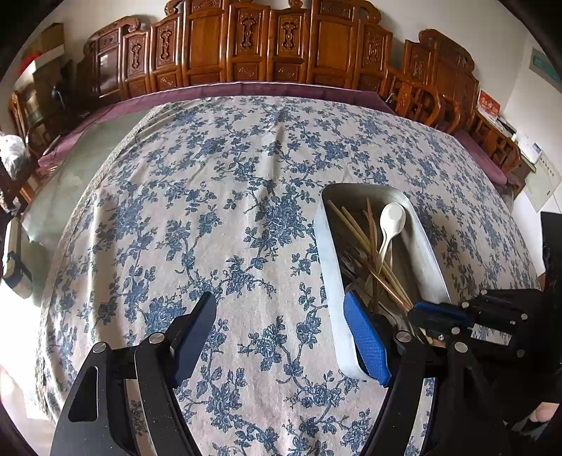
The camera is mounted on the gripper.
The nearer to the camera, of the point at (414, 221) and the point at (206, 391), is the point at (206, 391).
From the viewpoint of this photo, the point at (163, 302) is 20.3 cm away.
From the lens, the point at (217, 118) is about 42.8 cm away.
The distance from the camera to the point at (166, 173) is 31.4 cm.
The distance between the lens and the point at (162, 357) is 6.6 cm.
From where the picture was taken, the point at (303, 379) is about 17.2 cm away.
